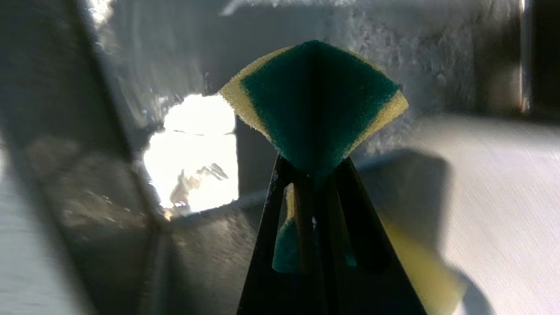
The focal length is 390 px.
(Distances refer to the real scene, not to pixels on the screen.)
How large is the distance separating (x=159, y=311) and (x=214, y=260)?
0.070 m

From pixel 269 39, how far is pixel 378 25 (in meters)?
0.125

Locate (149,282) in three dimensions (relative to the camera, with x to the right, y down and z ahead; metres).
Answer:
(-0.109, 0.105, 0.321)

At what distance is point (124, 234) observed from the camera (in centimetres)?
30.7

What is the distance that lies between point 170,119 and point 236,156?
7.8 centimetres

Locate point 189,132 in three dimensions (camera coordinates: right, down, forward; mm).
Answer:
(-94, -26, 405)

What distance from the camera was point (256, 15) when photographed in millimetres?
403

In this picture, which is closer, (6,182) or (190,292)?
(6,182)

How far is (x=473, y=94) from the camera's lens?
48.1cm

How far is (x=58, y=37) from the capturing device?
296 millimetres

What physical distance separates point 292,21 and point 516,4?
27.7 cm

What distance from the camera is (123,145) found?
38.4 cm

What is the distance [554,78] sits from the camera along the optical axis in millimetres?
452

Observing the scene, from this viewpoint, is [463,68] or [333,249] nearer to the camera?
[333,249]

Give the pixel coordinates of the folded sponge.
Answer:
(316, 105)

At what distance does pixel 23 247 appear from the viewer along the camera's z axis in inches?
7.12

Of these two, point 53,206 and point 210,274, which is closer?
point 53,206

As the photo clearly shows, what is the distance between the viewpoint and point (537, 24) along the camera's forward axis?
456 millimetres
